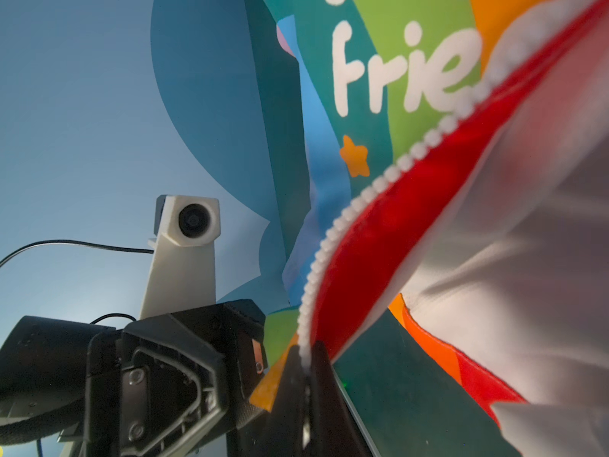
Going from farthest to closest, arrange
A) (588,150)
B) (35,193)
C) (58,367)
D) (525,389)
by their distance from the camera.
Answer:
(35,193) > (58,367) > (525,389) > (588,150)

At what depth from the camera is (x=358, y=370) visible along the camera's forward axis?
0.279 m

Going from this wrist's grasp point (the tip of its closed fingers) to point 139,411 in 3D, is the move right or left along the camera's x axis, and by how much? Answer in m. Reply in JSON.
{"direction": "left", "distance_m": 0.079}

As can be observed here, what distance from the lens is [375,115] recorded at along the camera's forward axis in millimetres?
113

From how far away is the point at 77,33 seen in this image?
0.468 m

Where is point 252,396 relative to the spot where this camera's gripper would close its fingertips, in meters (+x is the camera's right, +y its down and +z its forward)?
(-0.017, 0.014, 0.003)

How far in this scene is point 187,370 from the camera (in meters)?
0.131

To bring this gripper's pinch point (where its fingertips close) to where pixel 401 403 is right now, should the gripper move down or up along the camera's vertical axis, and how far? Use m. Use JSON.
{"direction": "down", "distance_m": 0.078}

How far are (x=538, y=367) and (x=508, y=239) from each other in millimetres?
39

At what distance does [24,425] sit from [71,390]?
2.8 centimetres

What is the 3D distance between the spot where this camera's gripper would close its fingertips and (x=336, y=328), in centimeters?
1.8

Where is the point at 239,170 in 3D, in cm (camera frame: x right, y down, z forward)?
(-15.3, -13.0, 59.4)

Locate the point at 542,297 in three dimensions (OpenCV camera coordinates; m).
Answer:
(0.072, 0.019, 0.080)

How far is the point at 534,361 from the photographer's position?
8.6 centimetres

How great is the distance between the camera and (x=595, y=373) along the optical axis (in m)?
0.071

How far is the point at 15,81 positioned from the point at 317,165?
0.656 meters

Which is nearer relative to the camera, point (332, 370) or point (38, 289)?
point (332, 370)

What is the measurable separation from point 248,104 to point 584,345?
61.2 centimetres

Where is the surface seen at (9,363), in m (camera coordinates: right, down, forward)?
(-0.168, 0.071, 0.147)

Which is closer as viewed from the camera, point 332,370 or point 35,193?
point 332,370

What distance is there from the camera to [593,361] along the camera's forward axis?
0.071 m

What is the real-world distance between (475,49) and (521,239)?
55 millimetres

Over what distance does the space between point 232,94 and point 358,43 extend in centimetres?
52.8

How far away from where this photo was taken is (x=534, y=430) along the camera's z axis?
7.4 cm

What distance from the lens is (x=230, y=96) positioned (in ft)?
1.827

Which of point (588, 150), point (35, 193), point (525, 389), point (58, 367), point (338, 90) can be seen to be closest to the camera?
point (588, 150)

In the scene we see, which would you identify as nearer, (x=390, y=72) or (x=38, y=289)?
(x=390, y=72)
